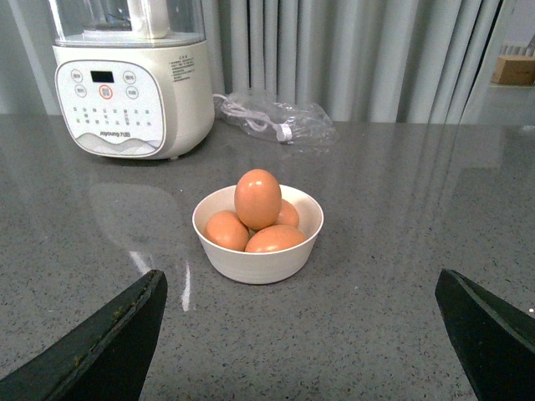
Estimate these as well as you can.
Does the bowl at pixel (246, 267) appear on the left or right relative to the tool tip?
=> left
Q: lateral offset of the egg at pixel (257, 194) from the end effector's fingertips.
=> 1.8 centimeters to the left
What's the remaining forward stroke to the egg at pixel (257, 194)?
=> 17.6 centimeters
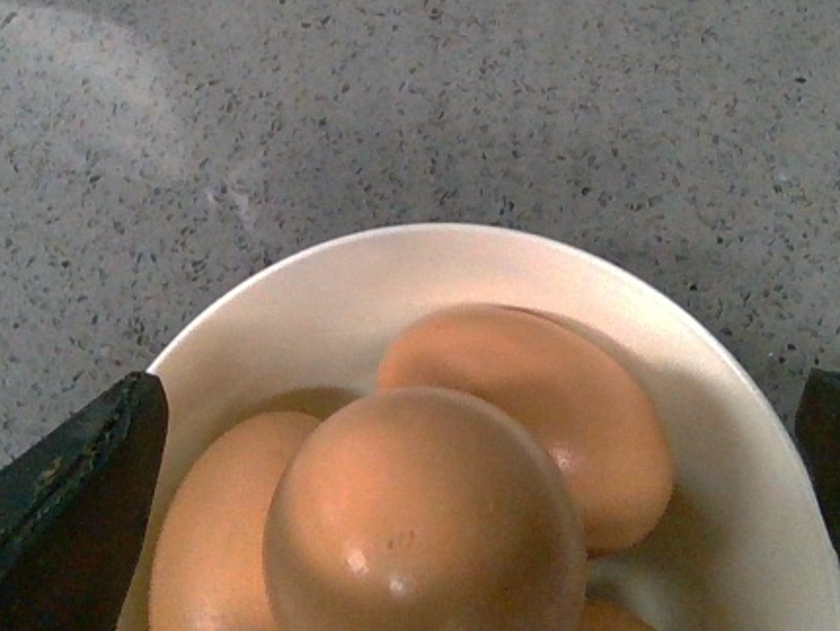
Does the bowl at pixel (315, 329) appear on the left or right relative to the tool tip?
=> left
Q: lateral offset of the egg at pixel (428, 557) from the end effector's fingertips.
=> 0.5 centimeters to the left
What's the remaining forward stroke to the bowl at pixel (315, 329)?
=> 4.2 centimeters
